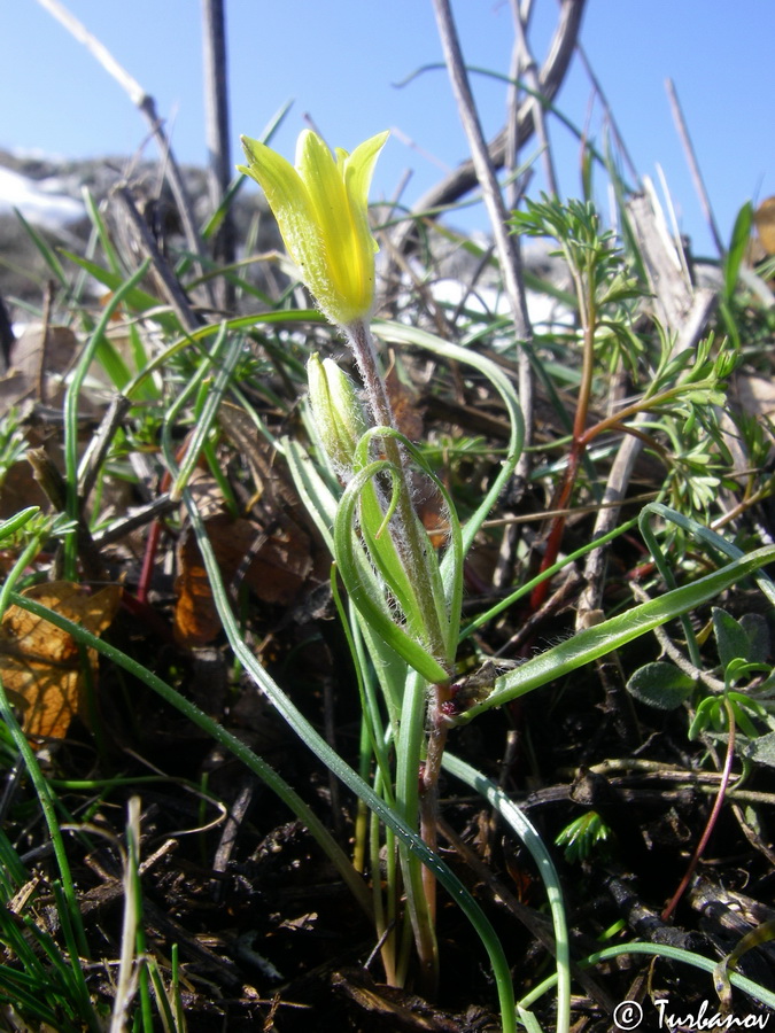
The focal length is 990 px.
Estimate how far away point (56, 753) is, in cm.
14.0
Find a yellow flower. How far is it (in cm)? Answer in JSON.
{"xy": [324, 217], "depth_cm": 9.9}
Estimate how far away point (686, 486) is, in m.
0.14
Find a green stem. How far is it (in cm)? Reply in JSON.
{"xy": [403, 507], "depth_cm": 10.0}
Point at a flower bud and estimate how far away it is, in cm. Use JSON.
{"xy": [335, 412], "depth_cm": 10.3}
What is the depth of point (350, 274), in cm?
10.2
